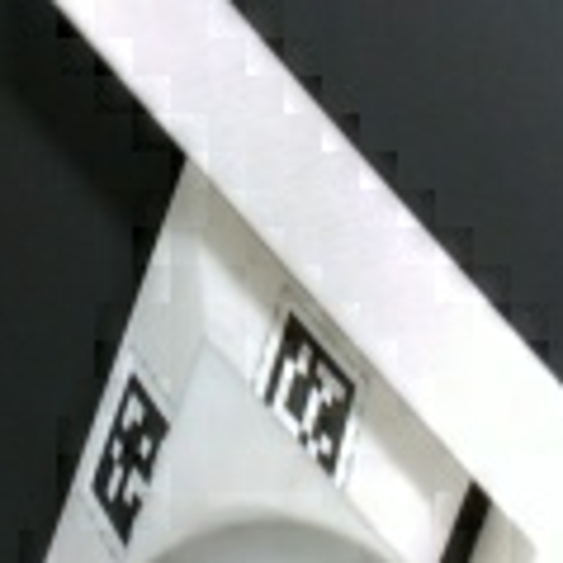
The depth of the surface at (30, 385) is 193 millimeters.
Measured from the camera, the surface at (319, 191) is 167 millimeters away.
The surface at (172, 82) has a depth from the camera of 164 millimeters.
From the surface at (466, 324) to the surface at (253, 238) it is 51 millimeters.
